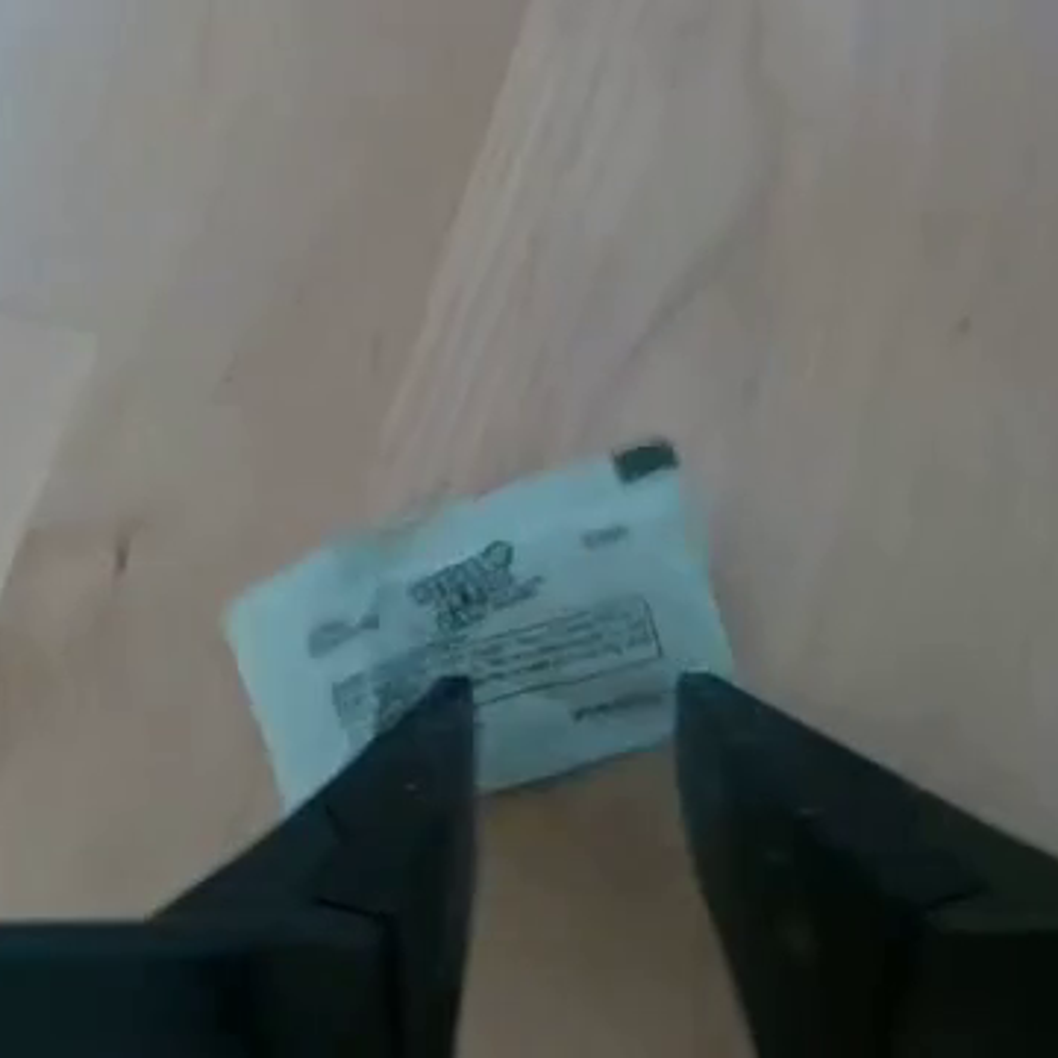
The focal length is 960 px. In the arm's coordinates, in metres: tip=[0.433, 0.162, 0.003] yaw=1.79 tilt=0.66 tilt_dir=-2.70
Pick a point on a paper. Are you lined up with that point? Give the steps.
Paper: at (536, 592)
Where the gripper would land if lowered vertically: (571, 708)
Offset right in the image ≈ -0.004 m
Offset up in the image ≈ 0.013 m
Image right, in the arm's axes = (cos(yaw), sin(yaw)) = (cos(1.79), sin(1.79)) = (-0.217, 0.976)
Image up, in the arm's axes = (-sin(yaw), cos(yaw)) = (-0.976, -0.217)
Move = offset right · image right + offset up · image up = -0.004 · (-0.217, 0.976) + 0.013 · (-0.976, -0.217) = (-0.012, -0.007) m
Target = tip + move = (0.433, 0.162) + (-0.012, -0.007) = (0.421, 0.155) m
Distance to move = √((-0.012)² + (-0.007)²) = 0.014 m
Lined up (within 0.02 m)? 0.014 < 0.02, so yes
